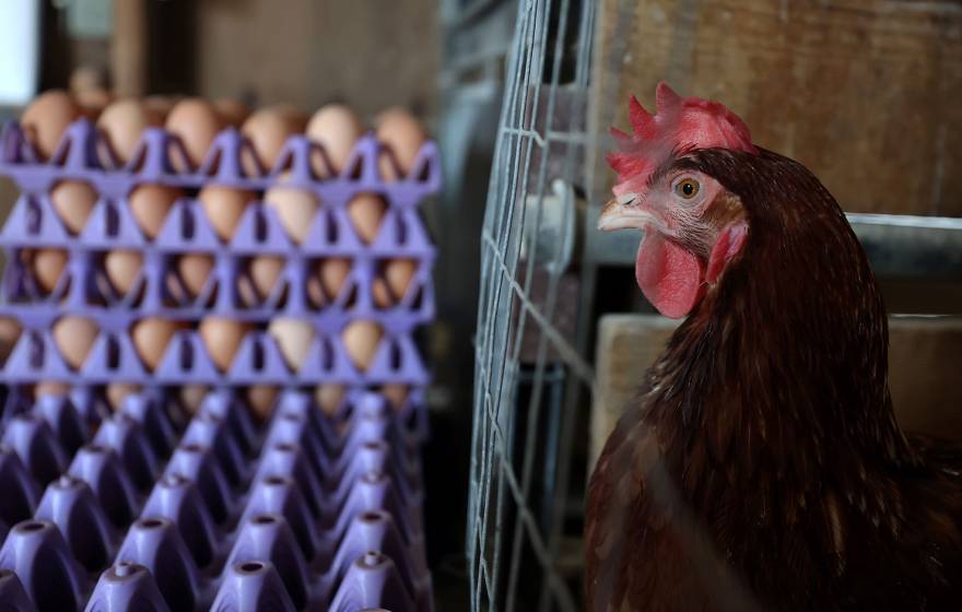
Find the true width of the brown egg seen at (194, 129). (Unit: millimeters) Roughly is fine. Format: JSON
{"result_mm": 50}
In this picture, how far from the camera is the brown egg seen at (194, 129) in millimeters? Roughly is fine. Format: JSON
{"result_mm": 799}
